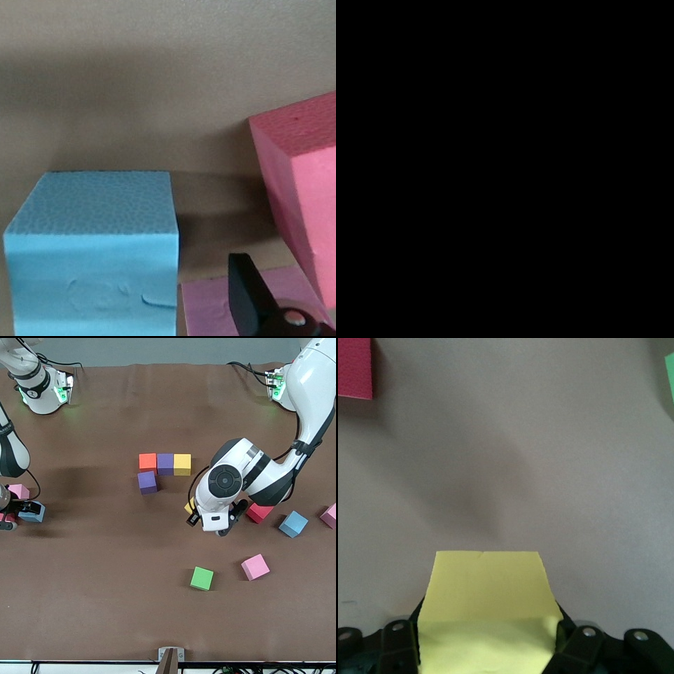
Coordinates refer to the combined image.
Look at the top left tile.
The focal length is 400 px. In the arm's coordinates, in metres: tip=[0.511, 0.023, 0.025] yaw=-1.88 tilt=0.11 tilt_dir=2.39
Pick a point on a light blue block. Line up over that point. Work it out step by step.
Light blue block: at (91, 269)
Spot straight below the gripper: (112, 261)
Error right in the image ≈ -0.003 m
Error up in the image ≈ 0.016 m (measured in the arm's xy plane; from this camera angle, the point appears below the landing spot)
Image right, in the arm's axes = (cos(yaw), sin(yaw)) = (cos(-1.88), sin(-1.88)) = (-0.304, -0.953)
Image up, in the arm's axes = (-sin(yaw), cos(yaw)) = (0.953, -0.304)
Move = error right · image right + error up · image up = -0.003 · (-0.304, -0.953) + 0.016 · (0.953, -0.304) = (0.016, -0.002) m
New position = tip + move = (0.511, 0.023) + (0.016, -0.002) = (0.527, 0.021) m
Distance to move = √(0.016² + (-0.002)²) = 0.016 m
Lined up before moving (within 0.02 m)? 0.016 < 0.02, so yes
